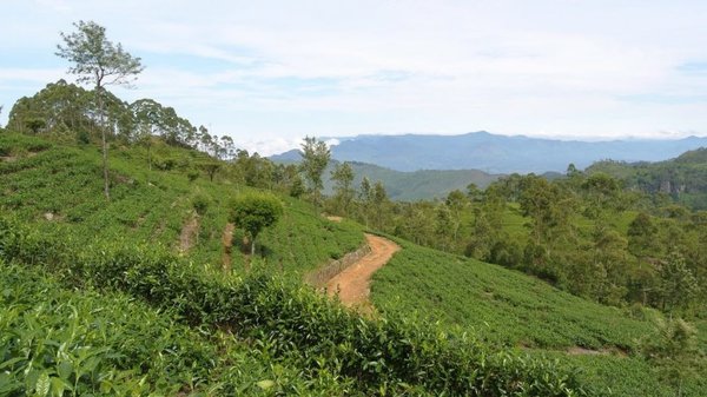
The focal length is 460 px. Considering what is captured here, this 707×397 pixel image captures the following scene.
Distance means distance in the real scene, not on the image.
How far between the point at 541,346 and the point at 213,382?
2319 centimetres

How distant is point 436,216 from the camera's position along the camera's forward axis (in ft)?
177

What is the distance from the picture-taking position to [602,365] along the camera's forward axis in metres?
21.6

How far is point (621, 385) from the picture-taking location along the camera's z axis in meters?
19.4

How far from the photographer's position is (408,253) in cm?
3569

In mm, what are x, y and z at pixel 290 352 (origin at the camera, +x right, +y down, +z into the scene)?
(-946, 2317, 6848)

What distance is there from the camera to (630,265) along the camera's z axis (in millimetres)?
48000

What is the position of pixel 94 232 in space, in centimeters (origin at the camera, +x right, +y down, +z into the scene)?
(-1226, 162, 2162)

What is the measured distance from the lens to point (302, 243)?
1180 inches

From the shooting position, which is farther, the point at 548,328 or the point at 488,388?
the point at 548,328

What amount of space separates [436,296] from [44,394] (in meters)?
26.3

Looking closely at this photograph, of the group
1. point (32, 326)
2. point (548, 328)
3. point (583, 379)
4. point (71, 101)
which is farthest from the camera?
point (71, 101)

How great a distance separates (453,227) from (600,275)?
53.7 feet

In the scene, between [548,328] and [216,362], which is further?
[548,328]

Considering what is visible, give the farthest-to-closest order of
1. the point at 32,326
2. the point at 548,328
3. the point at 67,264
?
the point at 548,328, the point at 67,264, the point at 32,326

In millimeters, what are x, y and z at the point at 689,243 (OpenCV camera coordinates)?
(42013, 5592, 56969)

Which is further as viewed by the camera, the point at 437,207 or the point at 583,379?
the point at 437,207

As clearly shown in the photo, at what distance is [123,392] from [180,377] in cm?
186

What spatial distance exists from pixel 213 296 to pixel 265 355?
3046 mm

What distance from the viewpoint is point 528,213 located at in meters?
57.6

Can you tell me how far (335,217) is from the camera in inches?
2090

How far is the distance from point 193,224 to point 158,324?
2250 centimetres

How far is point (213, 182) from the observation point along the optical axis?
4953cm
